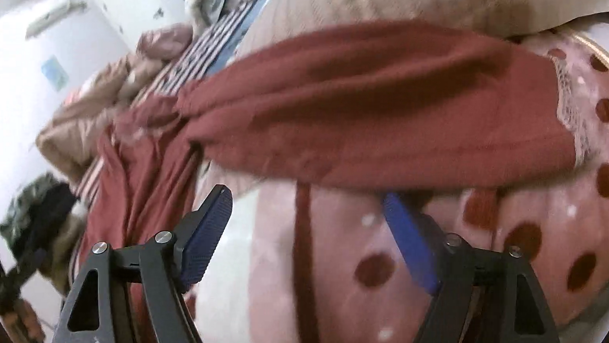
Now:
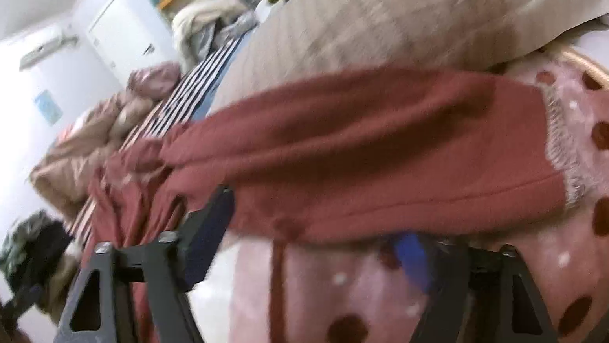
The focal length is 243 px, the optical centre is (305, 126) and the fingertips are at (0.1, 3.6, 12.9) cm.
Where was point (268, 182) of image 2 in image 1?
[297, 120]
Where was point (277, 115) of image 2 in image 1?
[312, 56]
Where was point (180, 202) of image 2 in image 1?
[197, 150]
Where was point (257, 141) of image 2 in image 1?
[290, 79]
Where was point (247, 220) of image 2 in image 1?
[272, 160]
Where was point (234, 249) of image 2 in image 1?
[255, 193]
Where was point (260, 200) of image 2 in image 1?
[288, 138]
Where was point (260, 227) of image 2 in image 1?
[286, 166]
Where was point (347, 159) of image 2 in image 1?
[378, 99]
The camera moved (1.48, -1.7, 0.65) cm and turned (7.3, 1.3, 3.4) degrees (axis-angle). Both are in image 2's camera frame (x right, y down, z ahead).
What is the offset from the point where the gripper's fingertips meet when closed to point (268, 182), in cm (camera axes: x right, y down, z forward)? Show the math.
Match in image 1: (297, 120)
Lens distortion: small
Corrected for the turn = (297, 120) rotated by (-7.3, -1.3, -3.4) degrees = (292, 152)
Shift in y = 152 - 182 = -30 px
Pixels from centre = 152 - 126 = 26 px
Depth = (focal length · move down - pixels from centre · move ahead) / shift = (243 · (-1.7) - 26 · 0.65) / (-30) = (-413.1 - 16.9) / (-30) = -430 / (-30) = 14.3 cm
Right of the camera ≈ -2.3 cm
Down from the camera ≈ 3.4 cm
Offset = (right, down, depth) - fingertips = (-2.3, 3.4, 14.3) - (0.1, 3.6, 12.9) = (-2.4, -0.2, 1.4) cm
Between the fingers? maybe
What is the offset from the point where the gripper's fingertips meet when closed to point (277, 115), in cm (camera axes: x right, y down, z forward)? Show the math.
Match in image 1: (312, 56)
Lens distortion: small
Corrected for the turn = (312, 56) rotated by (-7.3, -1.3, -3.4) degrees = (303, 88)
Shift in y = 88 - 115 = -27 px
Pixels from centre = 88 - 126 = -38 px
Depth = (focal length · move down - pixels from centre · move ahead) / shift = (243 · (-1.7) - (-38) · 0.65) / (-27) = (-413.1 - (-24.7)) / (-27) = -388.4 / (-27) = 14.4 cm
Right of the camera = (x - centre x) · depth / focal length = (277 - 305) · 14.4 / 243 = -1.7 cm
Down from the camera = (y - centre y) · depth / focal length = (115 - 126) · 14.4 / 243 = -0.7 cm
Offset = (right, down, depth) - fingertips = (-1.7, -0.7, 14.4) - (0.1, 3.6, 12.9) = (-1.8, -4.3, 1.5) cm
Between the fingers? no
